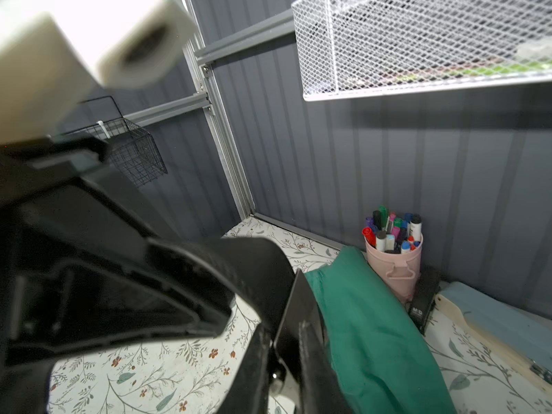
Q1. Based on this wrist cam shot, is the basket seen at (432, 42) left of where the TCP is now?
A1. Nope

